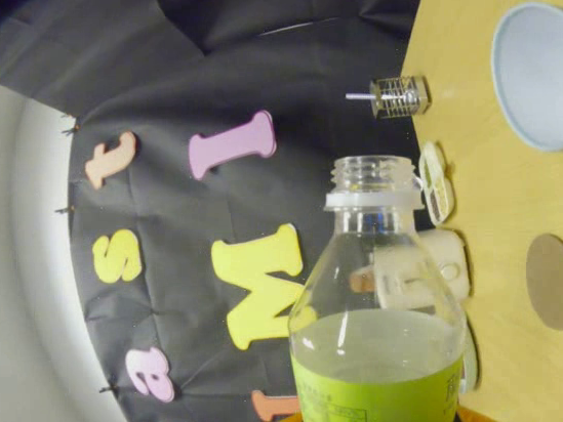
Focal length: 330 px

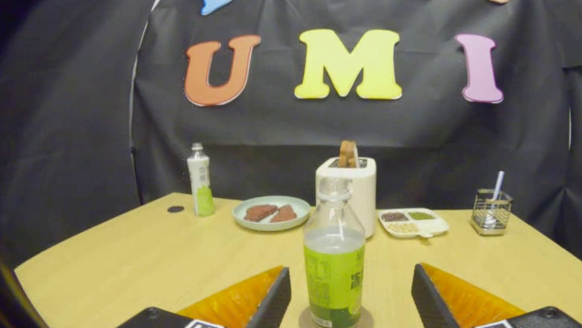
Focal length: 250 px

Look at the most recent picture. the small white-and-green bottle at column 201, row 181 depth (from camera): 65.7 centimeters
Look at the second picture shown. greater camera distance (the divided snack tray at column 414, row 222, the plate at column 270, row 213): The plate
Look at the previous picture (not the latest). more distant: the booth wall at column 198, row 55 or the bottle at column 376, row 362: The booth wall
